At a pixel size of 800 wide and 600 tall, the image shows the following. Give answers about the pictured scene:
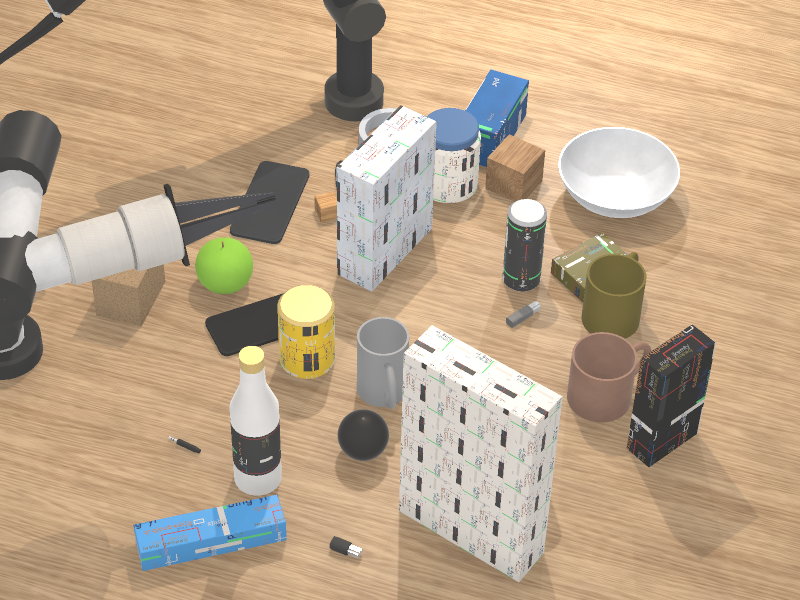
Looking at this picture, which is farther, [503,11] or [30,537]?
[503,11]

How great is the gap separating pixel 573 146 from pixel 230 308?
564mm

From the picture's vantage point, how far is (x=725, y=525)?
2.48 m

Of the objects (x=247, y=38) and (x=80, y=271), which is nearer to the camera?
(x=80, y=271)

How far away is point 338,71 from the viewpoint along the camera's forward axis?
2.95 metres

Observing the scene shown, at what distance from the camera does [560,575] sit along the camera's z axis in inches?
95.43

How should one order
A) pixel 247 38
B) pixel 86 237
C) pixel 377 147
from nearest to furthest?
pixel 86 237
pixel 377 147
pixel 247 38

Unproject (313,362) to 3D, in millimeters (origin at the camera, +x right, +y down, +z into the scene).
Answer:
(-113, 82, 2607)

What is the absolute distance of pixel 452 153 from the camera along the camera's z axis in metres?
2.79

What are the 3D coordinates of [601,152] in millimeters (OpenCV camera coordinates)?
(295, -216, 2915)

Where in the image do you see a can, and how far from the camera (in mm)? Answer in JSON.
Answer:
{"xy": [524, 245], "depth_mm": 2680}

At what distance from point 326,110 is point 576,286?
1.704 feet

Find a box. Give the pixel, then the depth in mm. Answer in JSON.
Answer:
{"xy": [670, 395], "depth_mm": 2456}

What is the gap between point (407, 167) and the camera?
2.67 meters

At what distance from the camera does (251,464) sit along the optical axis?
245.4 centimetres

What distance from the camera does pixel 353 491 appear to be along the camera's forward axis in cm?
250.7

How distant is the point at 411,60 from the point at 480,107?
224 mm

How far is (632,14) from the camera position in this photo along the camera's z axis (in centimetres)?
317.7

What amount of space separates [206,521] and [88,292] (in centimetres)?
46.1
